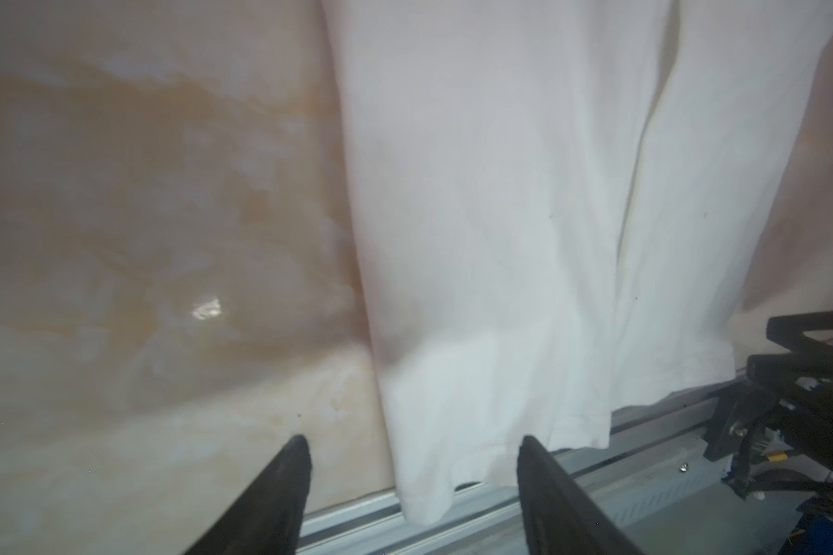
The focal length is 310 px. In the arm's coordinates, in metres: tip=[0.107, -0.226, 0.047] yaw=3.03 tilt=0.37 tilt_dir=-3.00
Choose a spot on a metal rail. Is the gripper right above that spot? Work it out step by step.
Metal rail: at (662, 451)
Going straight down, the gripper lands at: (372, 365)
Gap right in the image ≈ 0.229 m
Gap up in the image ≈ -0.132 m
Image right, in the arm's axes = (cos(yaw), sin(yaw)) = (cos(3.03), sin(3.03)) = (-0.994, 0.111)
Image up, in the arm's axes = (-sin(yaw), cos(yaw)) = (-0.111, -0.994)
Move = gap right * image right + gap up * image up = 0.229 * (-0.994, 0.111) + (-0.132) * (-0.111, -0.994) = (-0.213, 0.157) m
Target = tip + move = (0.107, -0.226) + (-0.213, 0.157) = (-0.106, -0.069) m
Distance to move = sqrt((-0.213)^2 + 0.157^2) = 0.265 m
Lined up (within 0.02 m)? 0.265 >= 0.02, so no
